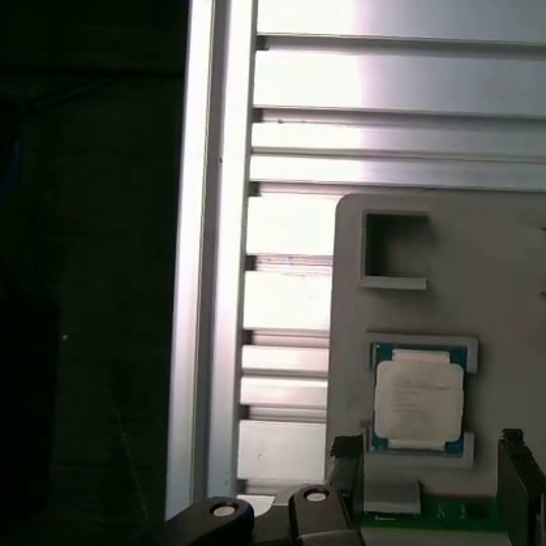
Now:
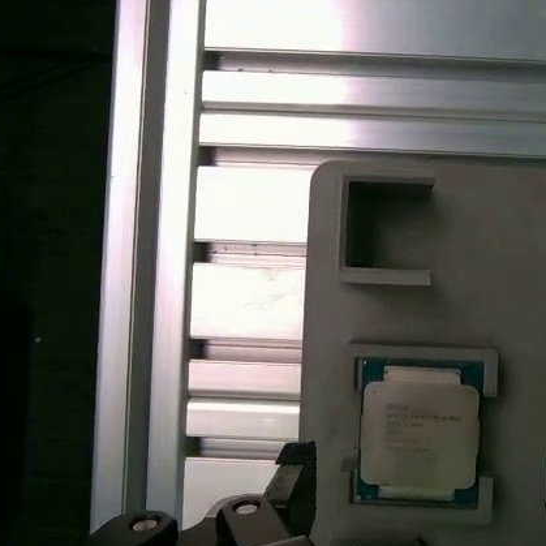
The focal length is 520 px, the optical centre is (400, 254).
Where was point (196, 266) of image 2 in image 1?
[247, 274]
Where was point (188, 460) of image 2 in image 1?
[242, 423]
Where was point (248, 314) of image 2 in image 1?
[287, 311]
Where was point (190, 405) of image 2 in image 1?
[243, 381]
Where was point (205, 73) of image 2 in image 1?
[254, 125]
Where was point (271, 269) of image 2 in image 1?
[305, 276]
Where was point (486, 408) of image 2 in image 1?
[469, 381]
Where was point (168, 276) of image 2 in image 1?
[226, 283]
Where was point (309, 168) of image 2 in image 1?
[334, 198]
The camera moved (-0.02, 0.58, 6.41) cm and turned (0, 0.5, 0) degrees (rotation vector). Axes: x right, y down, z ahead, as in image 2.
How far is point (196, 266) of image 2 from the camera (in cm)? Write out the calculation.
In image 1: (247, 274)
Lens distortion: small
Corrected for the turn = (247, 274) rotated by (0, -0.5, 0) degrees = (242, 274)
Parallax in x = 242 - 196 = 46 px
Pixels from centre = 242 - 400 = -158 px
Depth = (focal length * move right - pixels from centre * move ahead) / parallax = (520 * (-0.02) - (-158) * 6.41) / 46 = (-10.4 - (-1012.78)) / 46 = 1002.38 / 46 = 21.8 cm
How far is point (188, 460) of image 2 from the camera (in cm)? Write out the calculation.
In image 1: (242, 423)
Lens distortion: small
Corrected for the turn = (242, 423) rotated by (0, -0.5, 0) degrees = (237, 423)
Parallax in x = 237 - 188 = 49 px
Pixels from centre = 237 - 400 = -163 px
Depth = (focal length * move right - pixels from centre * move ahead) / parallax = (520 * (-0.02) - (-163) * 6.41) / 49 = (-10.4 - (-1044.83)) / 49 = 1034.43 / 49 = 21.1 cm
